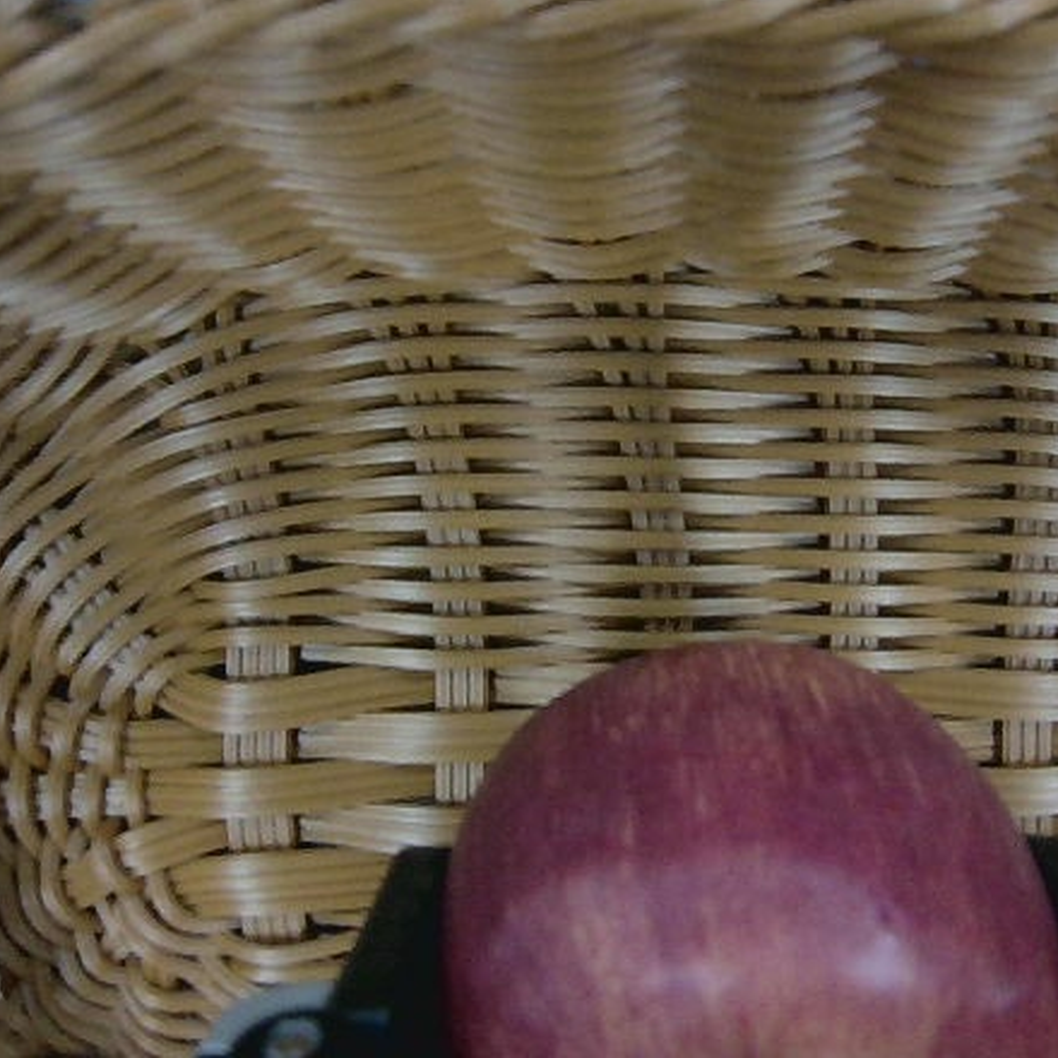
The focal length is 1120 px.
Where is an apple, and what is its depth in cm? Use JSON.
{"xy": [732, 852], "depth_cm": 11.3}
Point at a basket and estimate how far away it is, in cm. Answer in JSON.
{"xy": [421, 311], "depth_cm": 17.8}
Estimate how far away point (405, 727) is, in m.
0.185
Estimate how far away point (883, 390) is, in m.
0.185
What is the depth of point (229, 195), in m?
0.148
